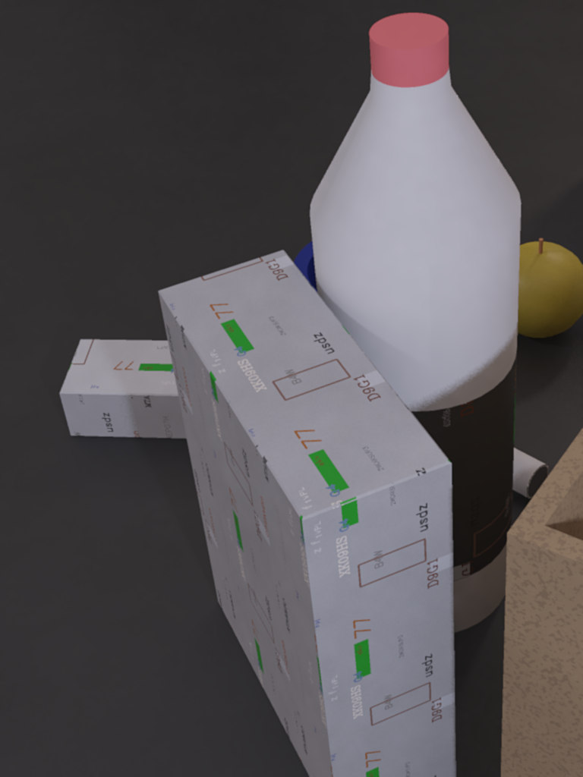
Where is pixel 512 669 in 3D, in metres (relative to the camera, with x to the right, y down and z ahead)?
(0.079, 0.101, 0.477)

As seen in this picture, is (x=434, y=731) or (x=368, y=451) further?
(x=434, y=731)

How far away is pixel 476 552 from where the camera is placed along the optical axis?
64.5cm

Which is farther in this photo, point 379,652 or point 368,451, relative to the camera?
point 379,652

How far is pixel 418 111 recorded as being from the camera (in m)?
0.512

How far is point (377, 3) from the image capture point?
4.026 ft

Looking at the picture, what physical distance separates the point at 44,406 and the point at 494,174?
0.398 m

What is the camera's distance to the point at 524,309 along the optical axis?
815 mm

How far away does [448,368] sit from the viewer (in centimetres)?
56.1

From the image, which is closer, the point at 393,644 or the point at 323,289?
the point at 393,644

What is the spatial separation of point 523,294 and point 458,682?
0.263 m

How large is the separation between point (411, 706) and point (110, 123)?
0.679 m

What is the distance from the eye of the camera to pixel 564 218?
943 millimetres

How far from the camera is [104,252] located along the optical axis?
962 mm

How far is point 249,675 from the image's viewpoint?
66.9 centimetres

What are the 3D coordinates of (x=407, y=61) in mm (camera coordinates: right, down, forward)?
(43, -122, 499)

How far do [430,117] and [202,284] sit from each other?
124 millimetres
